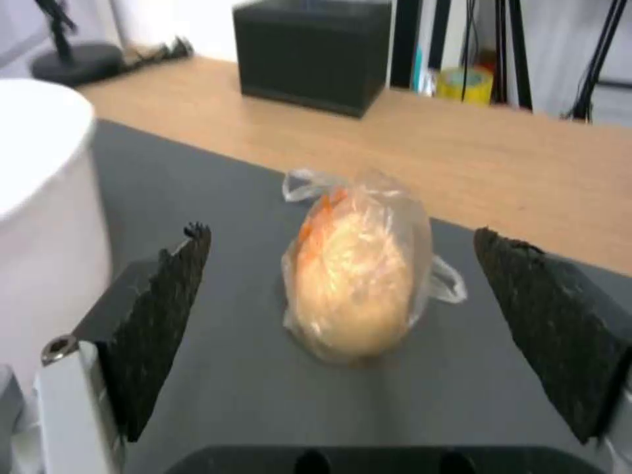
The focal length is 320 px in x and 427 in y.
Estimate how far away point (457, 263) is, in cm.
24.6
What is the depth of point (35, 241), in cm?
16.5
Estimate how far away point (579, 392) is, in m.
0.077
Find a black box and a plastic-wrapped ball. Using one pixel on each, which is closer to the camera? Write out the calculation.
Black box: at (309, 56), depth ≈ 43.8 cm
Plastic-wrapped ball: at (355, 276), depth ≈ 18.8 cm
Depths: 18.8 < 43.8
Closer: plastic-wrapped ball
